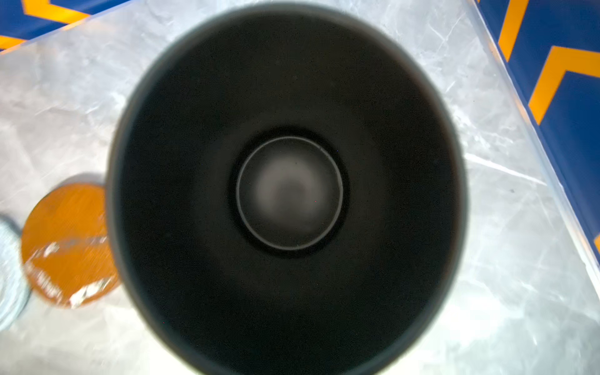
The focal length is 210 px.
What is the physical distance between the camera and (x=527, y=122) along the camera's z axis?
0.264 meters

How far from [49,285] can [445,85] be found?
1.418 ft

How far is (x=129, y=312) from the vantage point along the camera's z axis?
20.7cm

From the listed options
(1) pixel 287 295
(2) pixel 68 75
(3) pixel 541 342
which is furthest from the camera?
(2) pixel 68 75

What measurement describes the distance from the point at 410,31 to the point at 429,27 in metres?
0.021

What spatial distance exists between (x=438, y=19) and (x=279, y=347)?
311 millimetres

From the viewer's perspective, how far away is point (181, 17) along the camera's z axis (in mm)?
233

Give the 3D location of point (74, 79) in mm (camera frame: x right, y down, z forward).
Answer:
(-238, -104, 229)

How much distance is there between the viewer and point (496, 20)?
0.869ft

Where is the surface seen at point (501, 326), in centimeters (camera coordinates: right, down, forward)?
(19.8, 12.8, 19.9)

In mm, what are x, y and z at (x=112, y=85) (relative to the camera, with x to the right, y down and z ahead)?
(-195, -97, 227)

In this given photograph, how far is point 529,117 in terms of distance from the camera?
0.870 feet

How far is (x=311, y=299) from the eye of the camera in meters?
0.087

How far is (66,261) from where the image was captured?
0.658 feet

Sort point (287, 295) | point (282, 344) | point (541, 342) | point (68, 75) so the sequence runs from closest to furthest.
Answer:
1. point (282, 344)
2. point (287, 295)
3. point (541, 342)
4. point (68, 75)

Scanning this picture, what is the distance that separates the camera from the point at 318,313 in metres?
0.078

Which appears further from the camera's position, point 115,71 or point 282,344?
point 115,71

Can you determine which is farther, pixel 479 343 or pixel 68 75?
pixel 68 75

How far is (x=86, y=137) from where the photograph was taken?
0.223m

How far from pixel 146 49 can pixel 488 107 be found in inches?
14.48

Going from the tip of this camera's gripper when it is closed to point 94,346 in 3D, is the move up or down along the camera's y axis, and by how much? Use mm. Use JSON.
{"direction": "down", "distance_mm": 100}

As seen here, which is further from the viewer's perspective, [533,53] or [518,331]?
[533,53]

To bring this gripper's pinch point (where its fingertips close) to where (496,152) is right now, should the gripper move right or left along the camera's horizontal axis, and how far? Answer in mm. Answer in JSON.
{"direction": "right", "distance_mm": 207}

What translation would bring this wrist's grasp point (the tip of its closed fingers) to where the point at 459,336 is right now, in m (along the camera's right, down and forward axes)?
(0.159, 0.087, 0.105)

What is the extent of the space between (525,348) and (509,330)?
1.9 cm

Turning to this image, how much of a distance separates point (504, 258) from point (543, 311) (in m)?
0.056

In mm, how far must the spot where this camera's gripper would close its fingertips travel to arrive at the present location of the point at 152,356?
204
